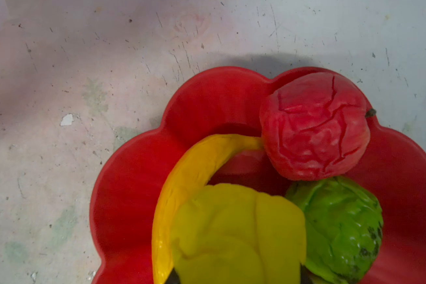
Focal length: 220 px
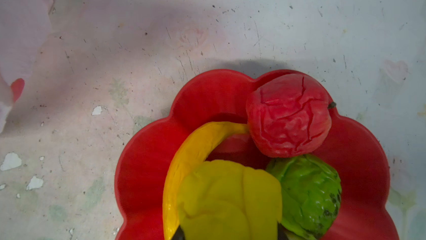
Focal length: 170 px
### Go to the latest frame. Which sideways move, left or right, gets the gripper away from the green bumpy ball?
left

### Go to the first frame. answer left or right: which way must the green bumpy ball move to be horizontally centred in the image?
left

